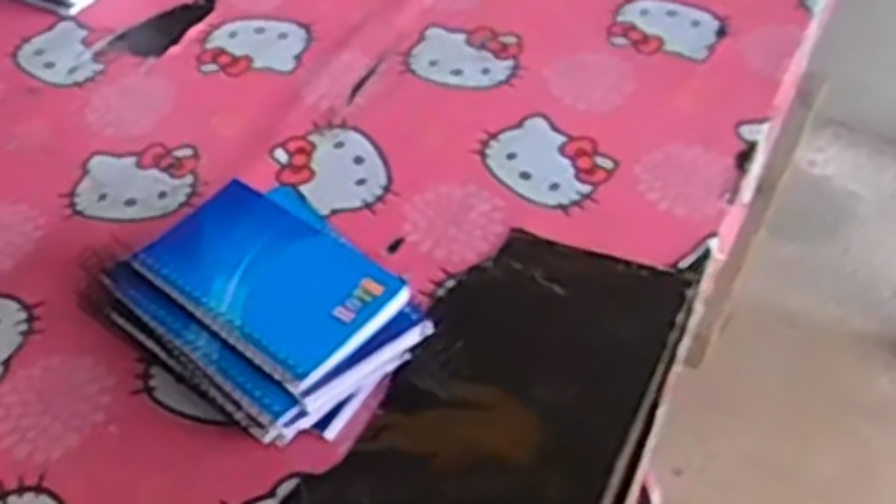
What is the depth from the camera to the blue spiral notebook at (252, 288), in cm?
57.6
